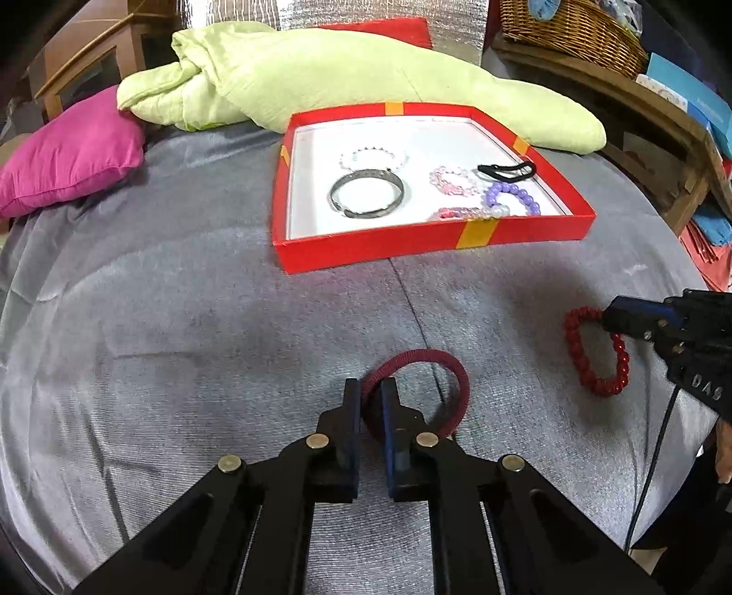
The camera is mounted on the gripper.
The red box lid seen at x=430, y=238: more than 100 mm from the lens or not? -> yep
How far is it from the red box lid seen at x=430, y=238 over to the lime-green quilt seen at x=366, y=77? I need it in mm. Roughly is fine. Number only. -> 284
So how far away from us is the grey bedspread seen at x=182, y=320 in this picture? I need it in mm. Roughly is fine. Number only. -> 154
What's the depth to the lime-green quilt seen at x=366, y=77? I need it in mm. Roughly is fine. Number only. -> 274
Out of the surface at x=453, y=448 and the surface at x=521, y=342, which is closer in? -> surface at x=453, y=448
